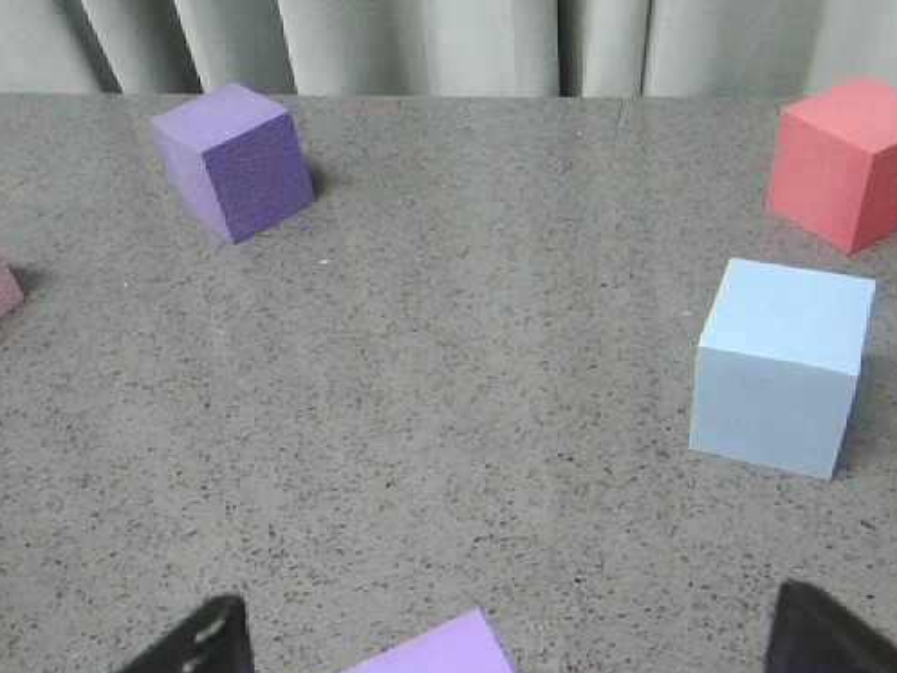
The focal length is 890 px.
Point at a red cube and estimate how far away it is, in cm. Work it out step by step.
Location: (861, 145)
Endpoints: (827, 239), (883, 83)
Size in pixels = sqrt((883 - 827)**2 + (239 - 83)**2) = 166 px
Physical size ~ 8.6 cm
Distance from the camera = focal length * physical size / size in pixels = 890 * 8.6 / 166 = 46.1 cm
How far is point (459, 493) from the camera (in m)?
0.381
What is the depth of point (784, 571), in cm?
34.2
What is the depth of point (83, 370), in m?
0.454
